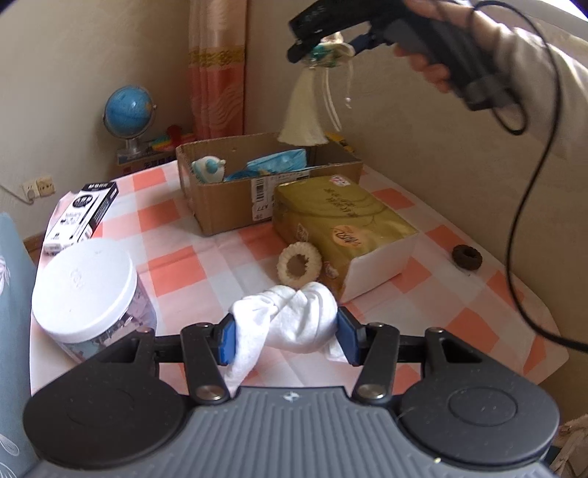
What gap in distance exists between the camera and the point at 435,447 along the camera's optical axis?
3.9 cm

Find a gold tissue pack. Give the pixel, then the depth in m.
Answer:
(342, 224), 0.246 m

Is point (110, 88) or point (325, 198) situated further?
point (110, 88)

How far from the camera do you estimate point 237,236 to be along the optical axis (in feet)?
1.040

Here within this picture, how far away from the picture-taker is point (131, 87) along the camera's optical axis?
2.570 ft

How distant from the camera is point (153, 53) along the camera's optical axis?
84.3 centimetres

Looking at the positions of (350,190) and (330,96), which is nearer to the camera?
(350,190)

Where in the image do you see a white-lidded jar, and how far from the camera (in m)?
(88,291), 0.157 m

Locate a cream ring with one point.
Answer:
(300, 263)

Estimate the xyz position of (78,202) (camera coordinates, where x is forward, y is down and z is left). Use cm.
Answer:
(31.8, -6.7, 31.9)

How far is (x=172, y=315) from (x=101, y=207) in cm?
22.5

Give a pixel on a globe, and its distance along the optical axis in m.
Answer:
[127, 114], 0.794 m

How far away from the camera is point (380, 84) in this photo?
41.4 centimetres

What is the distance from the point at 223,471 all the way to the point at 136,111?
1.105 m

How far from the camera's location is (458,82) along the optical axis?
15.5 cm

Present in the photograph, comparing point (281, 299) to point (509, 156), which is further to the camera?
point (509, 156)

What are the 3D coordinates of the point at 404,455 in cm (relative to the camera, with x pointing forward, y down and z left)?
(4.0, 4.2, -2.3)

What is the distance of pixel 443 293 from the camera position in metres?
0.268

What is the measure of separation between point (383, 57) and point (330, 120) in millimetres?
198

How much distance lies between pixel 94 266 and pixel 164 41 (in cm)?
117.9

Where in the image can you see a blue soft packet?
[272, 166]

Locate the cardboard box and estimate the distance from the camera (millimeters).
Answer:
(235, 199), 293 millimeters

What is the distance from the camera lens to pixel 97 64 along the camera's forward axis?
72.0 centimetres
